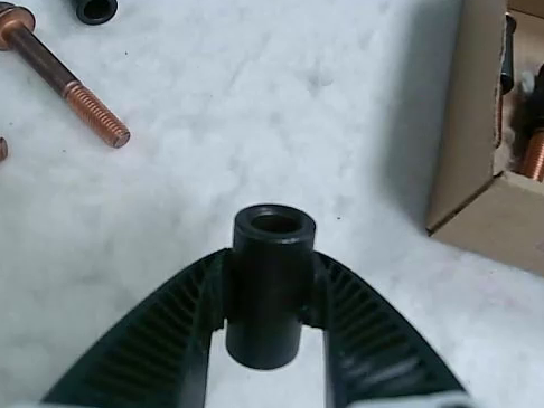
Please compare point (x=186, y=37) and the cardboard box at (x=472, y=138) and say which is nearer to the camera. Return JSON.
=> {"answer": "cardboard box at (x=472, y=138)"}
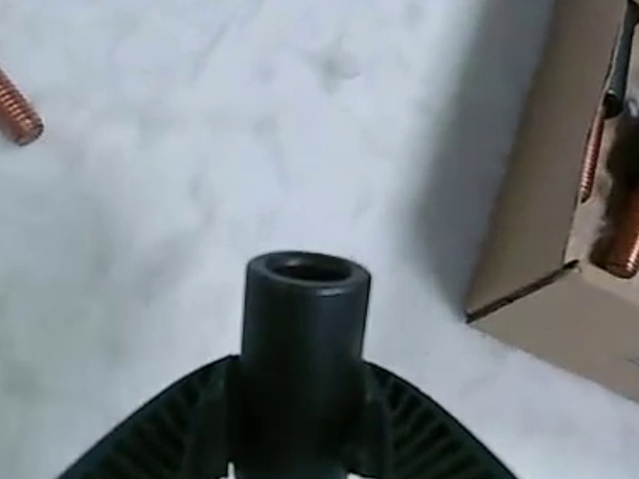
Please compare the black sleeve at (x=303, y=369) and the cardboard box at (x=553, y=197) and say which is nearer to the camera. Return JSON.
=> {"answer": "black sleeve"}
